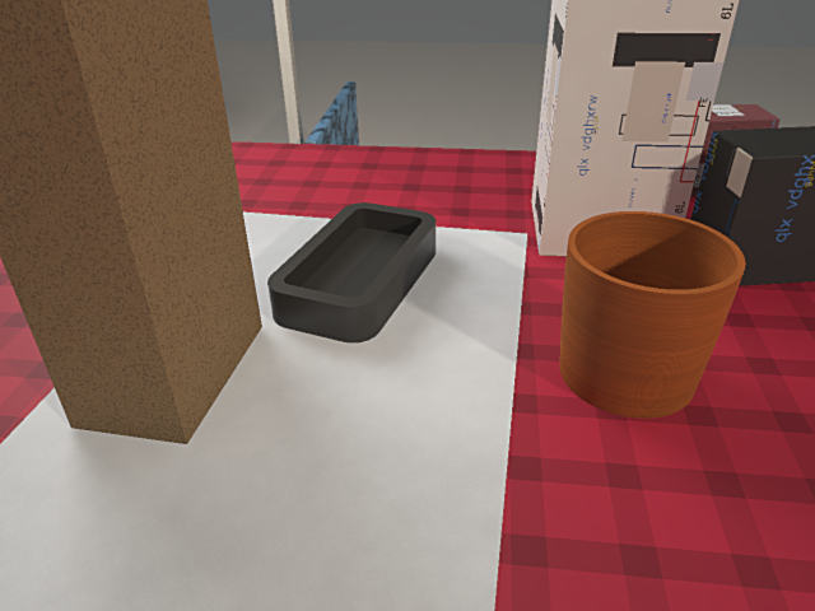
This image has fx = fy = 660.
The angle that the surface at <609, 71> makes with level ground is 90°.
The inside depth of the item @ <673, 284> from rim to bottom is 65 millimeters.
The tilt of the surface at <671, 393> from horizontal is 85°.
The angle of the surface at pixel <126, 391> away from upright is 0°.
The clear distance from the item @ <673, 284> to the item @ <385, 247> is 95 millimeters.
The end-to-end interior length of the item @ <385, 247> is 102 millimeters.
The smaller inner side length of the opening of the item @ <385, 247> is 48 millimeters.
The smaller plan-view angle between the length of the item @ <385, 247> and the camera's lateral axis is 68°.
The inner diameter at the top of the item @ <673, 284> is 69 millimeters.
